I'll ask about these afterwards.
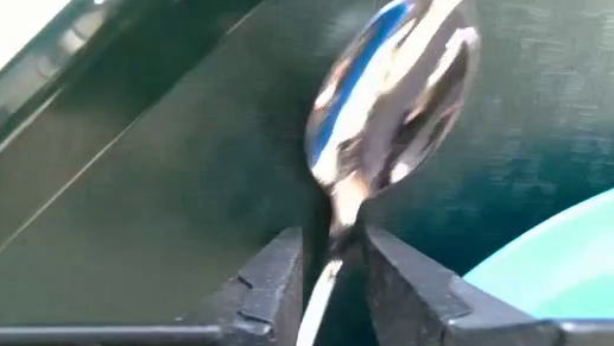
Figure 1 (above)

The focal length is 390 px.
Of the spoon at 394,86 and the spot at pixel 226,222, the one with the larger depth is the spot at pixel 226,222.
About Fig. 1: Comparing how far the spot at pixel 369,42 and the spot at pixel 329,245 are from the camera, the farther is the spot at pixel 329,245.
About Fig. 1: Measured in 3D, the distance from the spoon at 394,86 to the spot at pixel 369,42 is 0.4 inches.
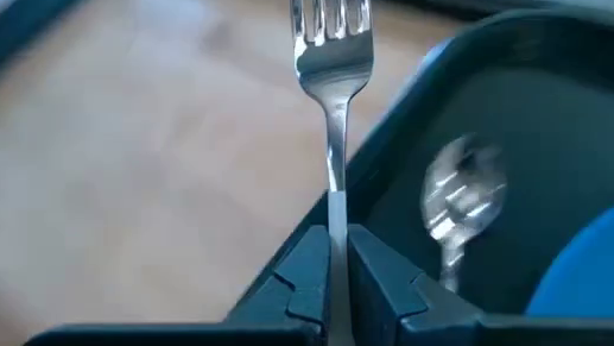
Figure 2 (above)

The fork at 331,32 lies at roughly 4.8 inches from the camera.
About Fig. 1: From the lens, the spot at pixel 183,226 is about 4.2 inches away.
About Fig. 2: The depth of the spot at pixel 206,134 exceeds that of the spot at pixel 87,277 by 1.5 inches.
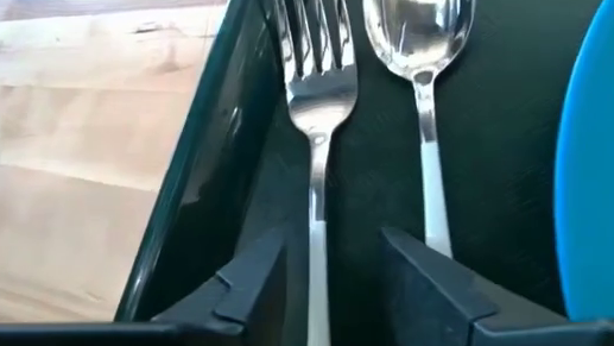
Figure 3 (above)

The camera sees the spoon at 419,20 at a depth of 4.9 inches.
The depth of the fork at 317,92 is 5.3 inches.
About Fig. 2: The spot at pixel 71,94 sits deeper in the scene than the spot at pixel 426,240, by 5.2 inches.
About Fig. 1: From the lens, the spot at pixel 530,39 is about 4.3 inches away.
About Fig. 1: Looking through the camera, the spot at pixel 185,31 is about 3.5 inches away.
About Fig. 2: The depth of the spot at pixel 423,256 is 7.9 inches.
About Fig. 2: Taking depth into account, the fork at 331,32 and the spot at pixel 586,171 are 6.6 inches apart.
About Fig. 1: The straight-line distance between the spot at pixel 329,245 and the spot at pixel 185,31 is 2.6 inches.
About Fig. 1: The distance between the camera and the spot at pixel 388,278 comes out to 3.3 inches.
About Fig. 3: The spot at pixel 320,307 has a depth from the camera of 4.5 inches.
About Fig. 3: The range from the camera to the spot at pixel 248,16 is 5.5 inches.
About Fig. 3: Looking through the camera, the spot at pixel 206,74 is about 5.3 inches away.
